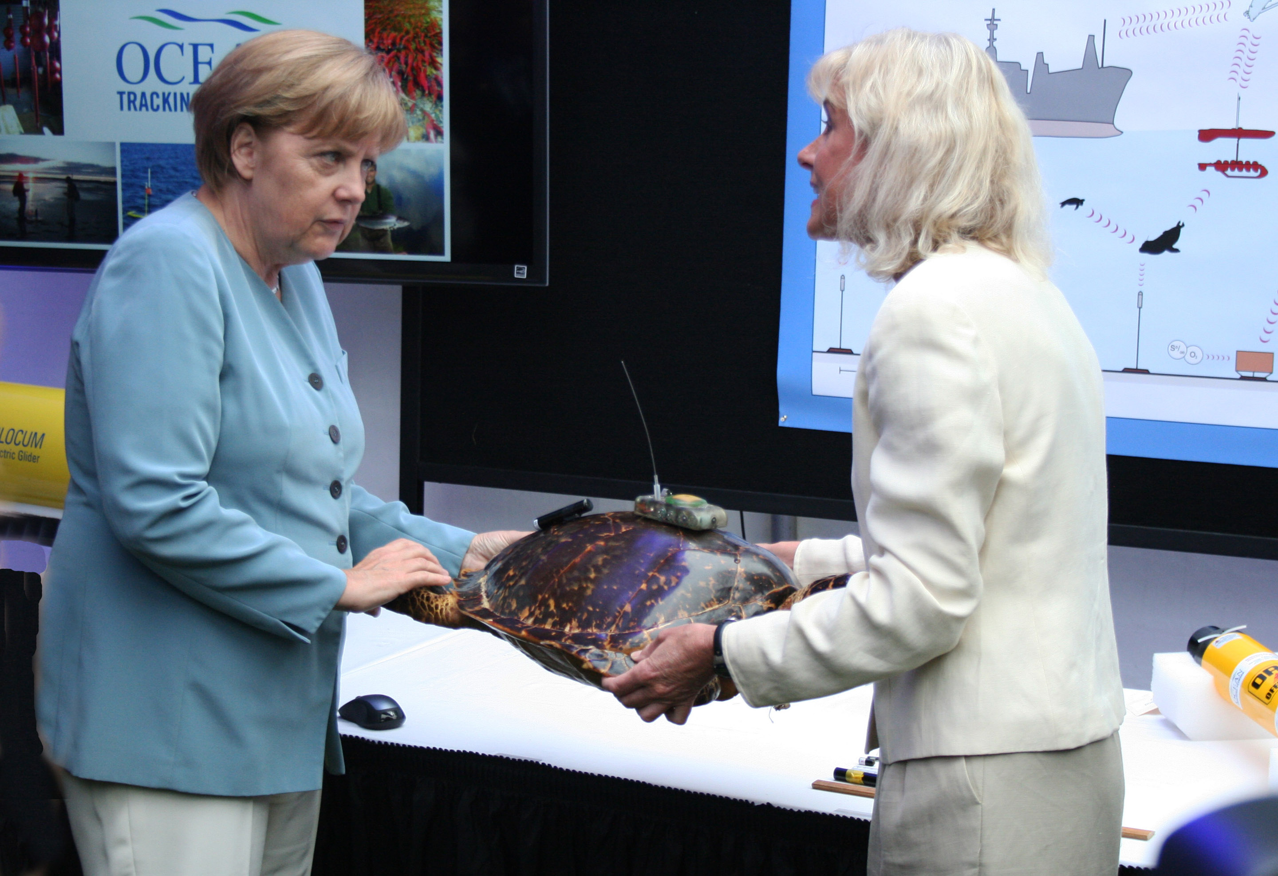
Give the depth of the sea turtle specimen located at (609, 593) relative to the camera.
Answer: 1.85 m
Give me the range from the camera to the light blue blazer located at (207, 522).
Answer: 1.67 m
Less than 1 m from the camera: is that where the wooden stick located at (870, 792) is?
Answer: no
